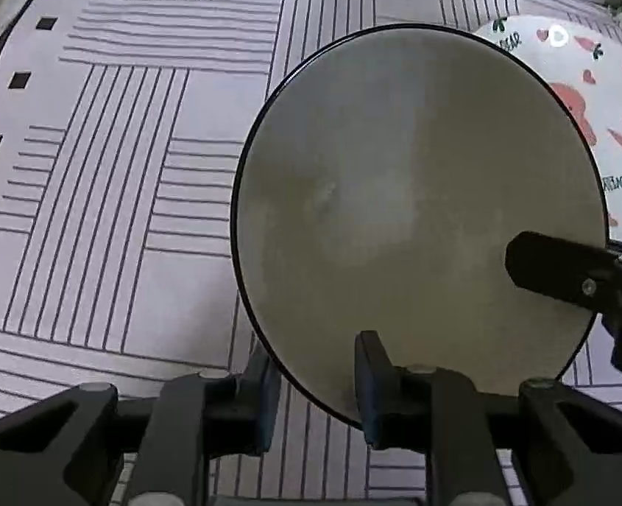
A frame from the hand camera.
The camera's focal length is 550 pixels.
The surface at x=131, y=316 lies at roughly 0.28 m from the camera.
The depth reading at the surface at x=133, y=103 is 0.34 m.
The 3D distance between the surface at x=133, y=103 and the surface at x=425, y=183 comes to 0.24 m.
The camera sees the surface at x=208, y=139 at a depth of 0.33 m.
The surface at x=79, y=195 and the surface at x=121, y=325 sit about 0.09 m from each other.
